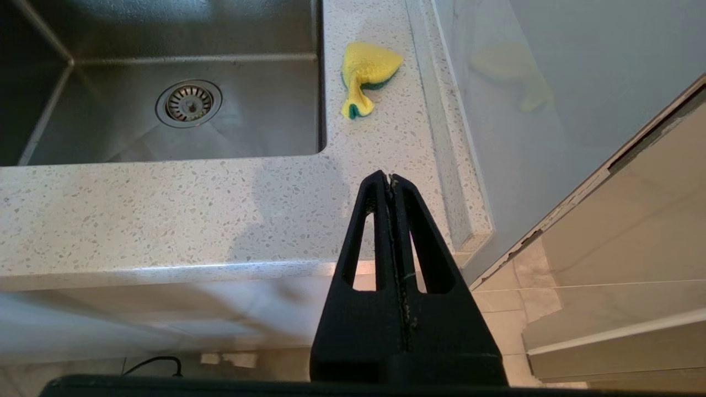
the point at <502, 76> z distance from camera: 22.1 cm
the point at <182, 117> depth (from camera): 61.1 cm
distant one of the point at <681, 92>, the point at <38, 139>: the point at <38, 139>
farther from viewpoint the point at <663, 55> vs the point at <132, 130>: the point at <132, 130>
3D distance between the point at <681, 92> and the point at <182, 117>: 65.1 cm
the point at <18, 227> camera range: 26.5 cm
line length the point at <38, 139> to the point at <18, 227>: 43.3 cm
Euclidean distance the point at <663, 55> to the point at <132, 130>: 68.2 cm
